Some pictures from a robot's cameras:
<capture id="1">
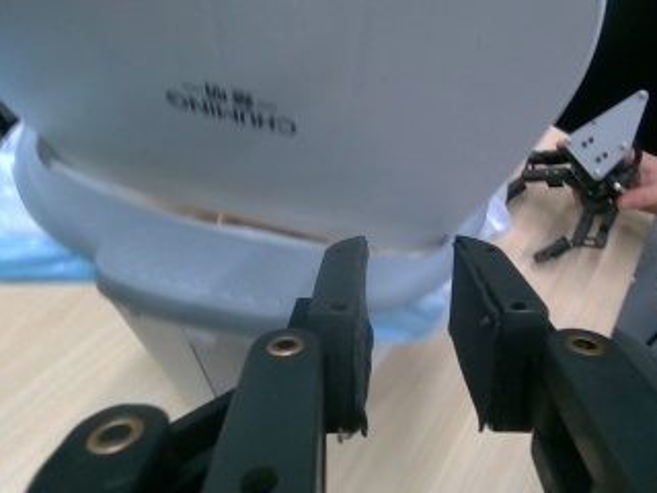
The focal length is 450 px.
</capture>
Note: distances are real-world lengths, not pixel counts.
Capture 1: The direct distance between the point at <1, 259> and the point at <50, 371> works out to 25.7 cm.
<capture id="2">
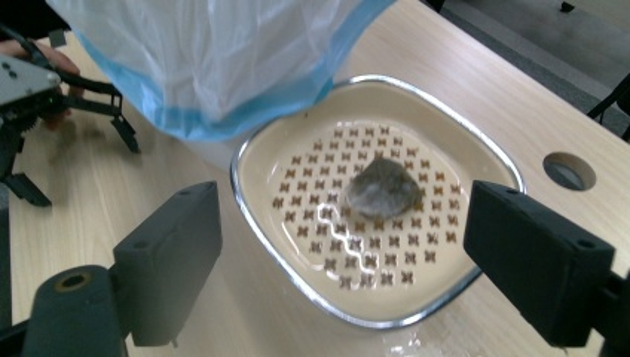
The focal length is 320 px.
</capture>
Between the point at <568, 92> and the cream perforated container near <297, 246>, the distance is 161.0 cm.
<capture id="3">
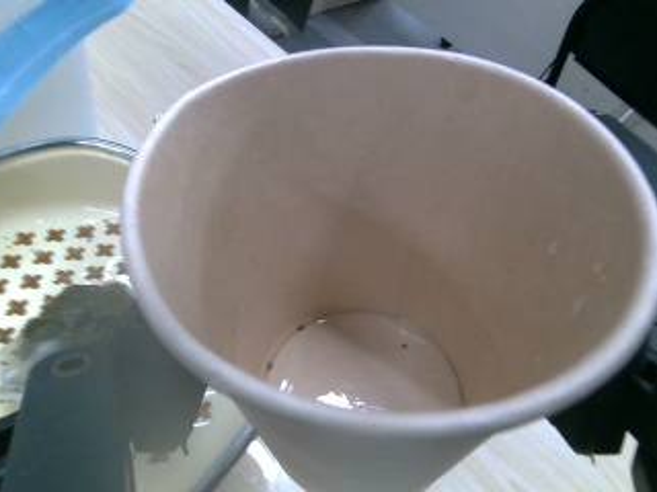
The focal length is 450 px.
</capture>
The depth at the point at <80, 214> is 18.7 cm.
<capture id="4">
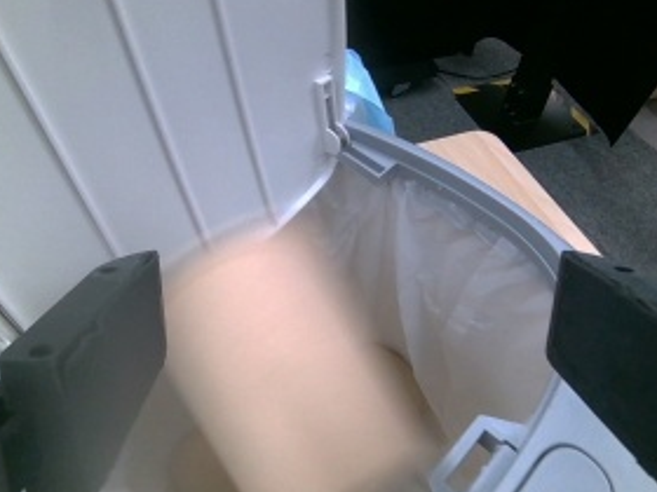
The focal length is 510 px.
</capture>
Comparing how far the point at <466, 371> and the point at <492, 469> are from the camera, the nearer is the point at <492, 469>.
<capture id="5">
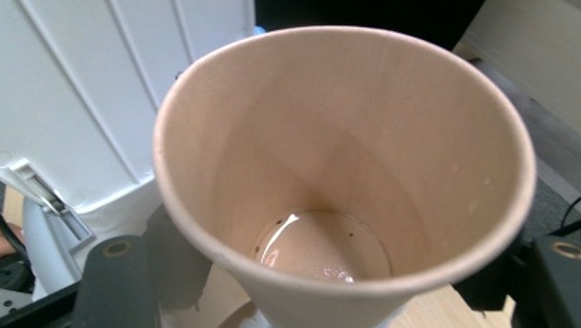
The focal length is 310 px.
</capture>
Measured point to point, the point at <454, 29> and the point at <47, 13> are 137.7 cm apart.
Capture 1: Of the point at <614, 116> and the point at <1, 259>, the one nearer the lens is the point at <1, 259>.
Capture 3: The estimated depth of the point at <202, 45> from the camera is 45.4 cm.
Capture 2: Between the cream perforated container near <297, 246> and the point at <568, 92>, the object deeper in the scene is the point at <568, 92>.
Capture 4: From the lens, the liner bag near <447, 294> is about 24.3 cm away.
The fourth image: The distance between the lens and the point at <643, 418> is 7.1 cm.
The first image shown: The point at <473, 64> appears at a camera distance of 8.7 cm.
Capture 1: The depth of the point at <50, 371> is 36.6 cm.
